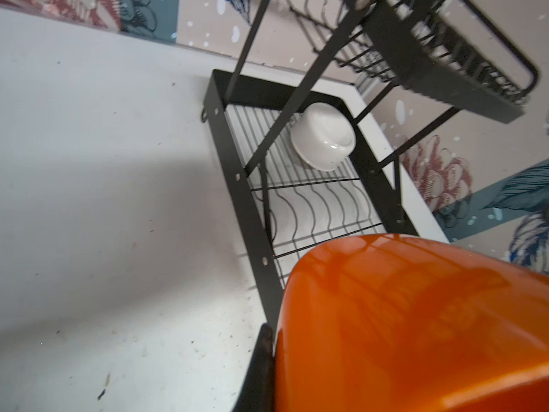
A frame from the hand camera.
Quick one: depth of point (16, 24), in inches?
Approximately 11.0 in.

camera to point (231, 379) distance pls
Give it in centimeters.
Approximately 23.3 cm.

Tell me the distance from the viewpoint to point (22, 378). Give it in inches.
Approximately 6.8 in.

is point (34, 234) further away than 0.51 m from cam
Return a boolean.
False

